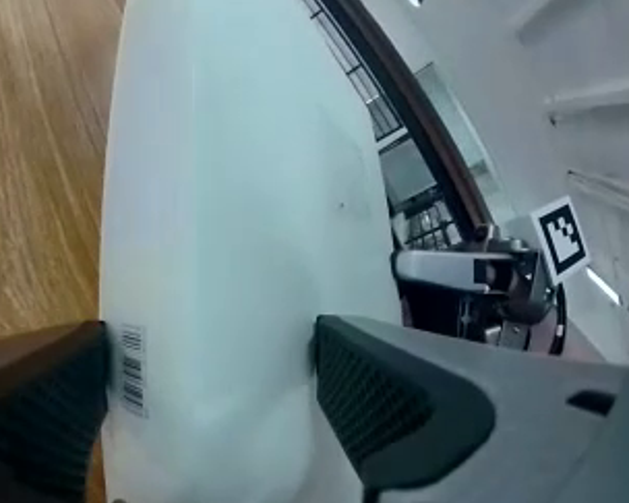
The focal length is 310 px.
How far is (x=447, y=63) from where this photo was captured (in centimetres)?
522.9

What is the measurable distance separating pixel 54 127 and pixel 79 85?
1.80 inches

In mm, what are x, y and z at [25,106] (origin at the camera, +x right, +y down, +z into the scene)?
(-162, -76, 114)

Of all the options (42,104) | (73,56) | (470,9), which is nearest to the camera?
(42,104)

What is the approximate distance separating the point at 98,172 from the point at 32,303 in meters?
0.089

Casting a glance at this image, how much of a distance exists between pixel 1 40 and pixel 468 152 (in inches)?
284.03

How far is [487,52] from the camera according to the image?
16.020 ft

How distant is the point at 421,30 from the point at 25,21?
667.1 centimetres

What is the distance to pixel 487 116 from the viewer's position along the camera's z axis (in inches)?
215.74

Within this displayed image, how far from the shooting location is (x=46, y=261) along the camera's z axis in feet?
0.385

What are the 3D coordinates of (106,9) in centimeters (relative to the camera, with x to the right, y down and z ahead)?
(-18.3, -22.1, 18.6)

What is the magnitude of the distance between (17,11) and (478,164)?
726.3cm

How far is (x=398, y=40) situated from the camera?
206.22 inches

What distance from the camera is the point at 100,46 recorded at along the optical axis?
0.173m

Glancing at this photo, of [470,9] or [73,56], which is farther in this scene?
[470,9]

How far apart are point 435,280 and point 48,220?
28.1 cm

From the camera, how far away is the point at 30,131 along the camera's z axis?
0.116 m

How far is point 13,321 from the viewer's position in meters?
0.098

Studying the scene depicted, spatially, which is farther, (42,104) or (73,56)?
(73,56)

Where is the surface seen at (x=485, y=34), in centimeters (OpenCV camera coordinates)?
(333.7, -359.7, 471.6)

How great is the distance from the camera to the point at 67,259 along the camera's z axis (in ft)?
0.419

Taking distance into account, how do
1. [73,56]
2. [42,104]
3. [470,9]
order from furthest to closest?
[470,9]
[73,56]
[42,104]
